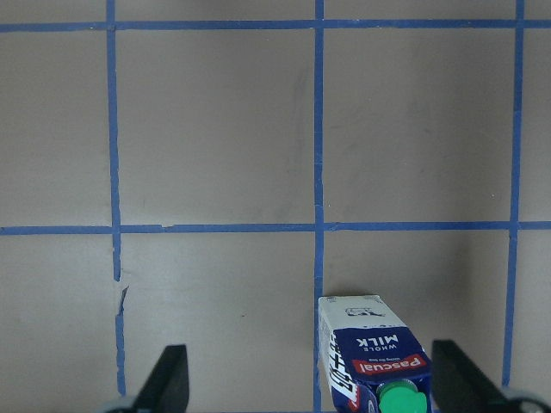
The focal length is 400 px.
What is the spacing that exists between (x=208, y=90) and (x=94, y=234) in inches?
8.72

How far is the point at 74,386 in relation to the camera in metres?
0.501

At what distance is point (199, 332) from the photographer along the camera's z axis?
49.7 cm

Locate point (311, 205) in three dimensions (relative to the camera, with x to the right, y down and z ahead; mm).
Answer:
(41, -2, 485)

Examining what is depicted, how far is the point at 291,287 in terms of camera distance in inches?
19.42

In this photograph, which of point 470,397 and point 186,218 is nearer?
point 470,397

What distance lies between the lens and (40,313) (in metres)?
0.493

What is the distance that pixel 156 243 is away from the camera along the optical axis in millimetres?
487

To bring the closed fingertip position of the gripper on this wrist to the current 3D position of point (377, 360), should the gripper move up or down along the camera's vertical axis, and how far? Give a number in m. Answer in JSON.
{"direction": "down", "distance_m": 0.072}

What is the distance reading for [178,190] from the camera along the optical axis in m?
0.482

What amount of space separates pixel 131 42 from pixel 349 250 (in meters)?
0.358

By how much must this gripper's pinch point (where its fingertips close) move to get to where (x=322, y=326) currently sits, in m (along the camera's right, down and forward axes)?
(0.040, 0.081, 0.304)

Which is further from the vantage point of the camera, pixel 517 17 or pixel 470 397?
pixel 517 17

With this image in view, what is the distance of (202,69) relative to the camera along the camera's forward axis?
0.471m

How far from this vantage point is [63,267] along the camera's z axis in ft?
1.601

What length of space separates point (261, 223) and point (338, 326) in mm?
156

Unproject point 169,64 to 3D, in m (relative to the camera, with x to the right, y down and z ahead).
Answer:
(-0.127, -0.166, 0.470)

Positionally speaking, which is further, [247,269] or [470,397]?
[247,269]

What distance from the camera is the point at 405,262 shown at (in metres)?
0.492

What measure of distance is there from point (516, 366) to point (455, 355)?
0.472m

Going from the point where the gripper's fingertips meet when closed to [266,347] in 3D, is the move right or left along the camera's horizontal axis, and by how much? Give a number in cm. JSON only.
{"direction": "left", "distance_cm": 2.5}

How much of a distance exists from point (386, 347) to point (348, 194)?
0.192 meters

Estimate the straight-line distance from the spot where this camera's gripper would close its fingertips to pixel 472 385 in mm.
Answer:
64

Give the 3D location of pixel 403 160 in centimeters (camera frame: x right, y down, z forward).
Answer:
(15.1, -5.5, 48.1)

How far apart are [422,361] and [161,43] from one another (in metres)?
0.431
